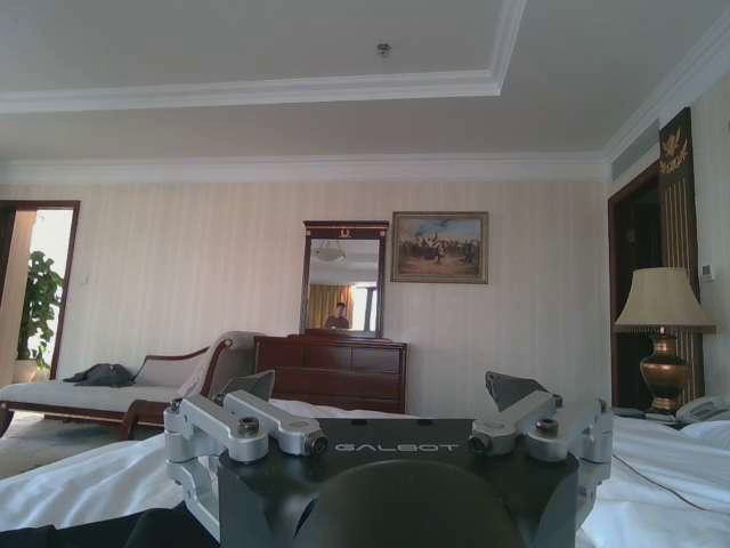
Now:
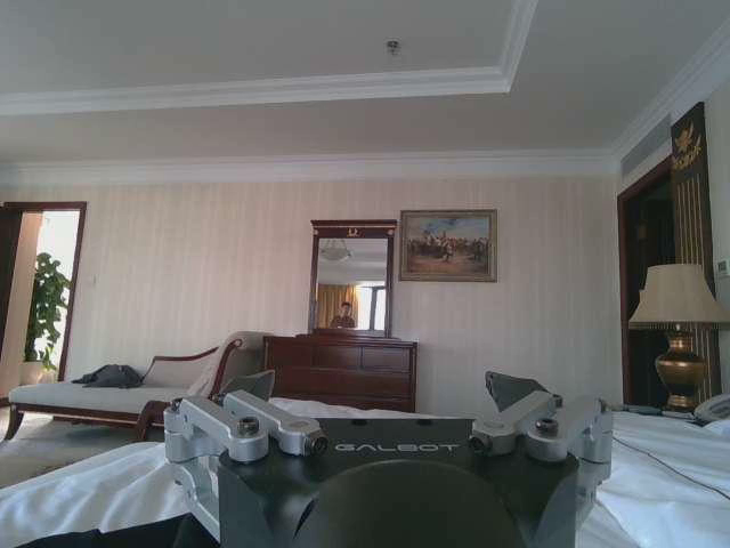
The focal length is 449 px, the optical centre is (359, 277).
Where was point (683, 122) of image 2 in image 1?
[671, 126]
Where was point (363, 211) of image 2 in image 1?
[355, 212]
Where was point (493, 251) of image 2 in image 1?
[484, 253]
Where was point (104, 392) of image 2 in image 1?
[95, 391]
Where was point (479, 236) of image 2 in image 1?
[471, 238]
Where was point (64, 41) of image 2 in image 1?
[55, 41]
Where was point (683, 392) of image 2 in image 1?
[667, 394]
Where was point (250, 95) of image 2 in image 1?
[242, 96]
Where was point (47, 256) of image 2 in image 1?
[41, 254]
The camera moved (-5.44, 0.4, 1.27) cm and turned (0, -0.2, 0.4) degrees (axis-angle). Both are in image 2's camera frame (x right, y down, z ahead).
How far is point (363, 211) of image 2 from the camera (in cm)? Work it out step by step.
In image 1: (355, 212)
Lens distortion: small
Corrected for the turn = (355, 212) rotated by (0, 0.2, -0.4) degrees = (356, 212)
Parallax in x = 356 - 363 = -7 px, too small to triangulate
Depth ~ 381.6 cm
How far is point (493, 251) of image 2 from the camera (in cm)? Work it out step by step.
In image 1: (484, 253)
Lens distortion: small
Corrected for the turn = (484, 253) rotated by (0, 0.2, -0.4) degrees = (486, 252)
Parallax in x = 486 - 493 = -7 px, too small to triangulate
Depth ~ 358.6 cm
